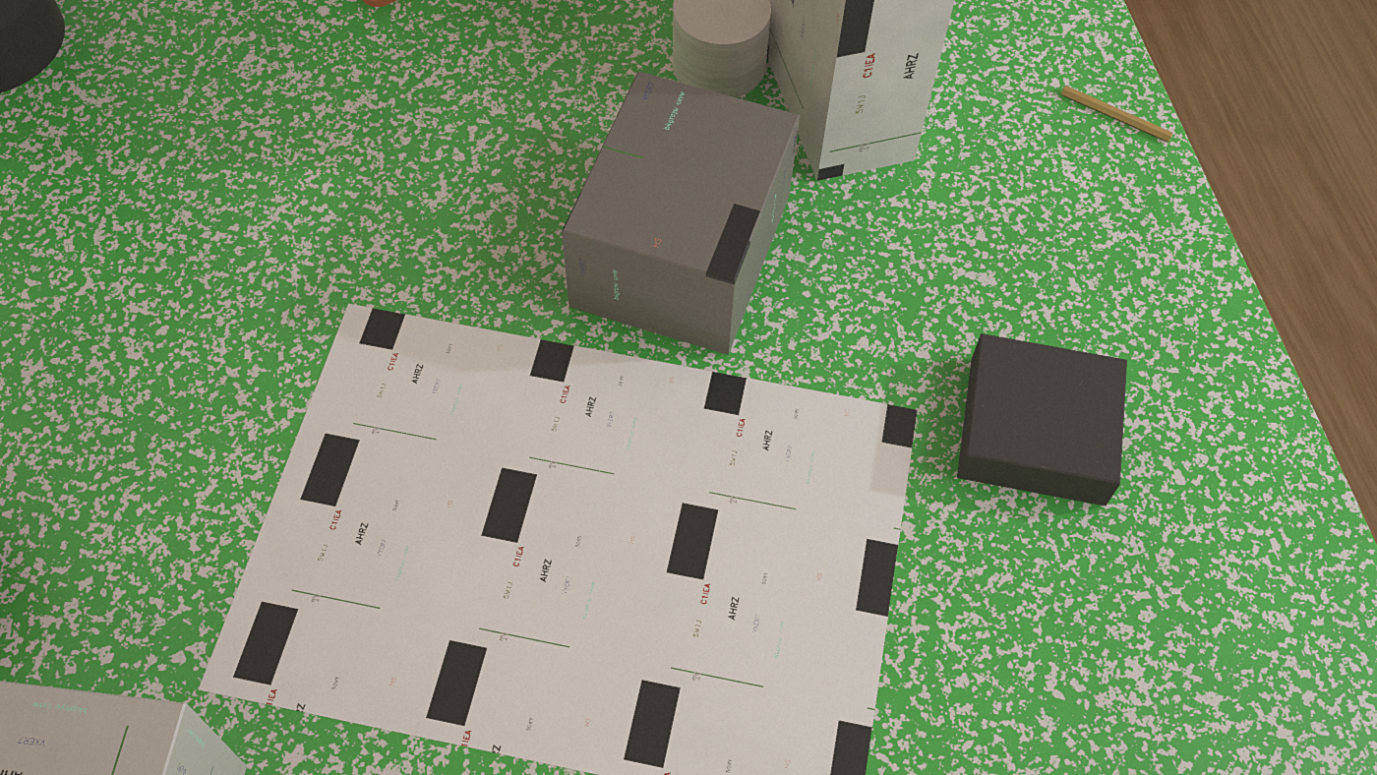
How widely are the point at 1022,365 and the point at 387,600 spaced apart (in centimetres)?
32.4

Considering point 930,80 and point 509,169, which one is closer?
point 930,80

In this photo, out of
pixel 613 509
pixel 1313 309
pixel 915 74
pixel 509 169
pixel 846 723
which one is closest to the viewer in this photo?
pixel 846 723

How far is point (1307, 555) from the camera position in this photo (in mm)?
673

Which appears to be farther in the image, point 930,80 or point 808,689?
point 930,80

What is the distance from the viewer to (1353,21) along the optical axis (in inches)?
74.36

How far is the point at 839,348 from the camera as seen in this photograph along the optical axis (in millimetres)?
725

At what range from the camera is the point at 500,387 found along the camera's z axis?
2.328ft

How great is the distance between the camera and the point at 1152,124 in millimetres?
796

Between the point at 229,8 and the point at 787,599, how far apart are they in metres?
0.485

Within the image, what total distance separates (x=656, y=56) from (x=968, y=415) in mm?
290

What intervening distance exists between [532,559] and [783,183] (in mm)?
233

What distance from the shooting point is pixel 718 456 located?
2.271 feet

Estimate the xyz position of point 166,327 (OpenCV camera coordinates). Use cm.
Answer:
(-26.7, -3.1, 72.3)

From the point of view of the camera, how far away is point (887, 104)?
73.6 cm

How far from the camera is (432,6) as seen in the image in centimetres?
83.7

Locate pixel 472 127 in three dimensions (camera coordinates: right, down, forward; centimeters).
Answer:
(-12.1, -14.6, 79.2)
